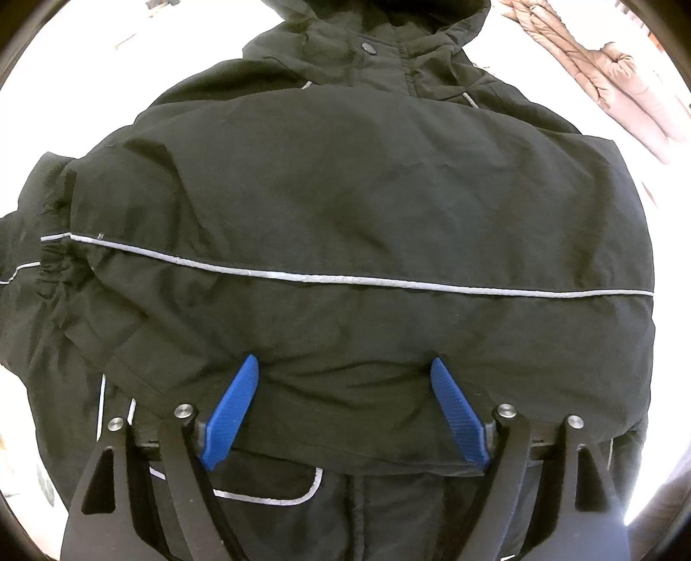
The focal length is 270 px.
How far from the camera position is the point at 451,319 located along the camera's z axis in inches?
4.34

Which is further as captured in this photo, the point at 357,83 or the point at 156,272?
the point at 357,83

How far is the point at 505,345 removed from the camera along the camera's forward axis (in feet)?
0.35

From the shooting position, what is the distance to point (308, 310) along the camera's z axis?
0.354 feet

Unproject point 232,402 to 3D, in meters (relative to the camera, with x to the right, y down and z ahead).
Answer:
(-0.039, 0.040, 0.080)

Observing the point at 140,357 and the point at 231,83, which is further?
the point at 231,83

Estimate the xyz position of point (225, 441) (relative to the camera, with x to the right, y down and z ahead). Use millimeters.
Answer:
(-40, 52, 71)

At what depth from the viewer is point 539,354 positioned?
10.6 centimetres

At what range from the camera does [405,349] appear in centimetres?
10.6

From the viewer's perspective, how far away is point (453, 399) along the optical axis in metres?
0.08

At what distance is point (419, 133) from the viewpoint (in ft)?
0.40

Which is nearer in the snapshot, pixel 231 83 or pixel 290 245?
pixel 290 245

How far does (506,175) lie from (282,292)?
137 millimetres

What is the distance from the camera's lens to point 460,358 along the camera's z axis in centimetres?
10.7

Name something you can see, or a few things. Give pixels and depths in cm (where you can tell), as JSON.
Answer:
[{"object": "black jacket", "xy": [346, 207], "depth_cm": 11.5}, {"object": "hood", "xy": [392, 18]}, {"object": "folded sleeve", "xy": [366, 223], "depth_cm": 11.4}, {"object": "pink puffy coat", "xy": [604, 74]}]

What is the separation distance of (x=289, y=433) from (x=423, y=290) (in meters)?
0.09

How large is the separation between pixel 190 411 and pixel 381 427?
76mm

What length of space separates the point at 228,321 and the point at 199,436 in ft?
0.18
